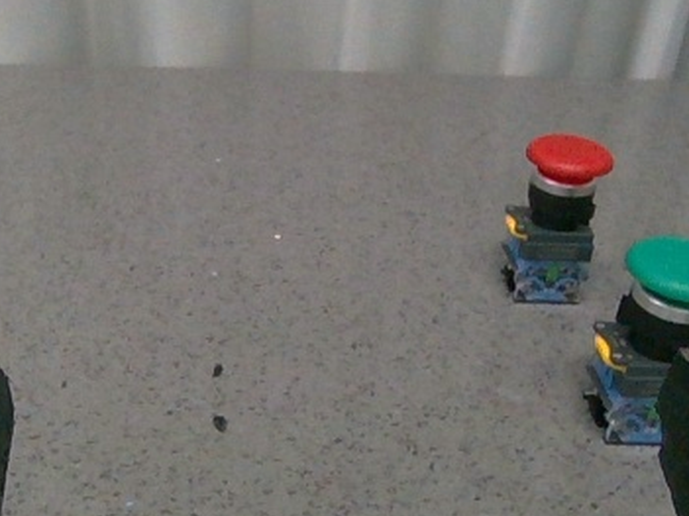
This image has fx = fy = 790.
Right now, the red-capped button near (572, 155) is 29.0 cm from the gripper tips.
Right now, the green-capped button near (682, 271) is 22.2 cm from the gripper tips.
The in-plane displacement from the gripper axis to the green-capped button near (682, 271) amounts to 14.2 cm right and 8.1 cm down.
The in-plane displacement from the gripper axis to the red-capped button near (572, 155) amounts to 13.7 cm right and 8.1 cm down.
